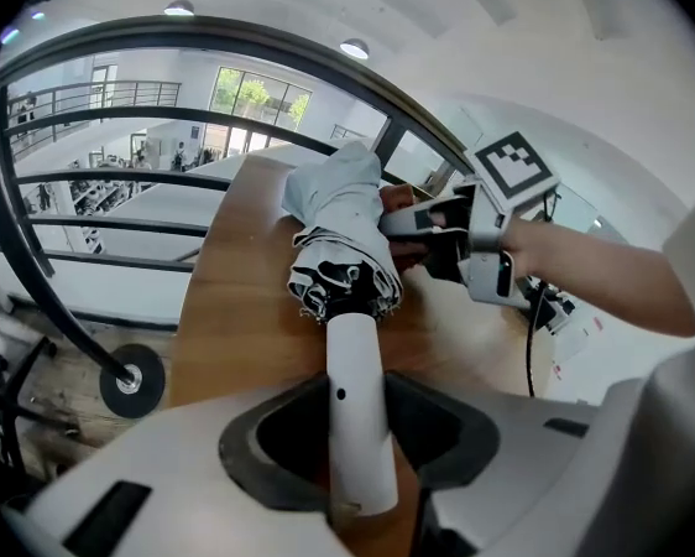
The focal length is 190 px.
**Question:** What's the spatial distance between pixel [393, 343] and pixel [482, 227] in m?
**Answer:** around 0.126 metres

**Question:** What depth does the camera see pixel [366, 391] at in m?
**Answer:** around 0.090 metres

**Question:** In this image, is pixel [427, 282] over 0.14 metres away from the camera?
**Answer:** yes

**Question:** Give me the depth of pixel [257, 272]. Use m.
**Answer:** around 0.144 metres

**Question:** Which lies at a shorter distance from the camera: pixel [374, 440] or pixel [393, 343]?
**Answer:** pixel [374, 440]

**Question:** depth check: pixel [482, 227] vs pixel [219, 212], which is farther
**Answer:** pixel [219, 212]

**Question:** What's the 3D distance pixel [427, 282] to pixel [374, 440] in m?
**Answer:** around 0.231 metres

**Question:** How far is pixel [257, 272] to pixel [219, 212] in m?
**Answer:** around 0.098 metres

